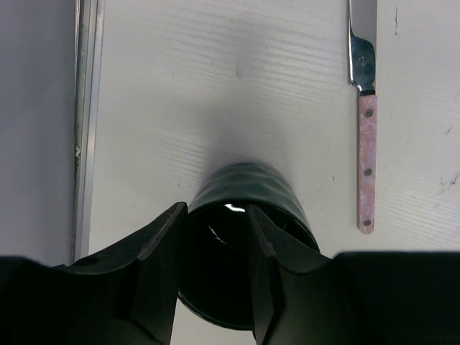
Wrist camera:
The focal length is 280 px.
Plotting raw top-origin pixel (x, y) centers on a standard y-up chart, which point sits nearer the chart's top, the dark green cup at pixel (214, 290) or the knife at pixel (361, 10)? the dark green cup
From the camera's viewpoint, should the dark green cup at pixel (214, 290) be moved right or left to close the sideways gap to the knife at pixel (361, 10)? right
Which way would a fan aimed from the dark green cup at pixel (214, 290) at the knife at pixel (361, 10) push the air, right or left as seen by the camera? right
